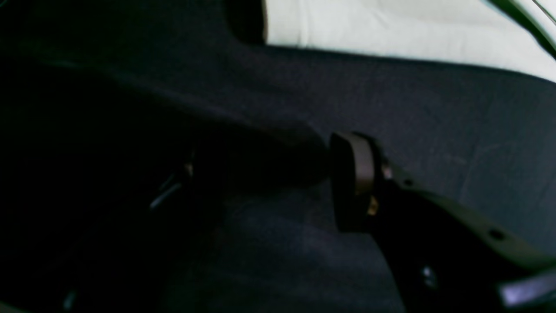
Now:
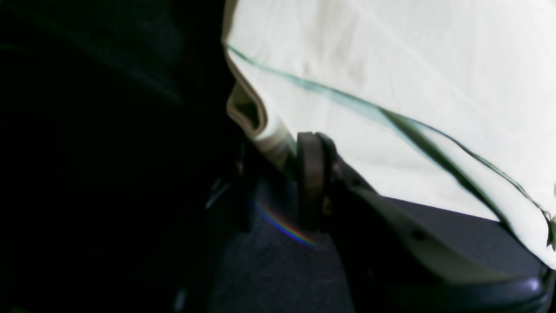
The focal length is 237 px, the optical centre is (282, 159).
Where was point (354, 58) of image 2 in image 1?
out of view
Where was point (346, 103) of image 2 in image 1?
out of view
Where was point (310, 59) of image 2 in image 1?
out of view
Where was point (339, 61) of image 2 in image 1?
out of view
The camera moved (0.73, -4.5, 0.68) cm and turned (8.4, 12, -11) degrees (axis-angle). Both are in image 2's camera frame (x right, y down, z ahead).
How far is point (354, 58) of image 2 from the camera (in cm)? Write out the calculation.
In image 1: out of view, so can't triangulate
Depth ≈ 12.0 cm
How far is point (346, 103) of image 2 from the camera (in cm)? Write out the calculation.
In image 1: out of view, so can't triangulate
Depth ≈ 12.3 cm
